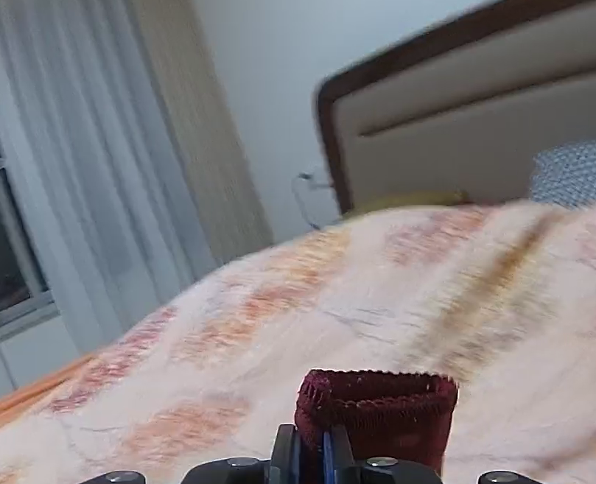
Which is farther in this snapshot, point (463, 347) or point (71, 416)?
point (71, 416)

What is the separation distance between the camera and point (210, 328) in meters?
0.75

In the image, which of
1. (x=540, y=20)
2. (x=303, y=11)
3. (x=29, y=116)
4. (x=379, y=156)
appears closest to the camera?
(x=540, y=20)

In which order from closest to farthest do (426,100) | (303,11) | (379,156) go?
(426,100)
(379,156)
(303,11)

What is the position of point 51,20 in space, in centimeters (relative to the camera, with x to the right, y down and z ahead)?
(-132.5, -123.2, 261.0)

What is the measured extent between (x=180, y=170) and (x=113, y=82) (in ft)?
2.02

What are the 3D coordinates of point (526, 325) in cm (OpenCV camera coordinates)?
(19.7, 6.9, 44.2)

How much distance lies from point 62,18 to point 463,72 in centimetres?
224.3

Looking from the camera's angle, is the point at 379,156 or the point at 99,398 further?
the point at 379,156

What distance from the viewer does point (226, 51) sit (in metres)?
2.81

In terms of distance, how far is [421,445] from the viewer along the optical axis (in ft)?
0.45

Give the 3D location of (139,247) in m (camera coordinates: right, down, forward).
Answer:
(-0.825, 0.016, 2.797)

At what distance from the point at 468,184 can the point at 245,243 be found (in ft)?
5.71

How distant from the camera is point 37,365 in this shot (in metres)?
2.48

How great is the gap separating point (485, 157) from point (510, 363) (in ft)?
3.61

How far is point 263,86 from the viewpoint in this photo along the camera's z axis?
262.2cm

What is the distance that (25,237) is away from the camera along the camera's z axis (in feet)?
10.50

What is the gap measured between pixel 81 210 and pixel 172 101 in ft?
2.51

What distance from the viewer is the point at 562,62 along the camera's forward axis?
44.86 inches

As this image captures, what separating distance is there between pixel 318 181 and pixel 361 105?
705 mm

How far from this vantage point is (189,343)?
742mm

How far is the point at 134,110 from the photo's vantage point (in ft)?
9.24

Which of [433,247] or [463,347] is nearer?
[463,347]
